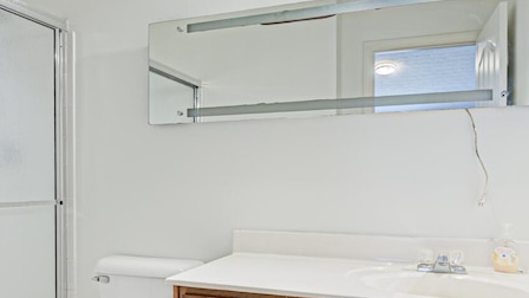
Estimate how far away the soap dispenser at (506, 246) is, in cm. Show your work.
Endpoints: (506, 224), (512, 274)
True span ~ 17.2 cm
Span in pixels = sqrt((512 - 506)**2 + (274 - 224)**2) = 50 px
Focal length ~ 520 px
Depth = focal length * true span / span in pixels = 520 * 17.2 / 50 = 178.9 cm
